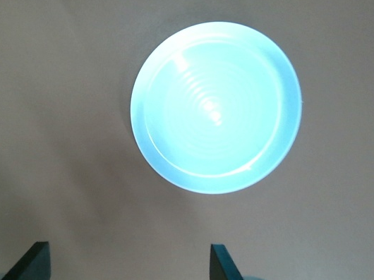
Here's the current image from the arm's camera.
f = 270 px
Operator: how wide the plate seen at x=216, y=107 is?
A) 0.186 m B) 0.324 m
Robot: A
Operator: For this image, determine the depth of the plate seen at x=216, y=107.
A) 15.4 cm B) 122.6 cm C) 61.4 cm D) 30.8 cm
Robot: D
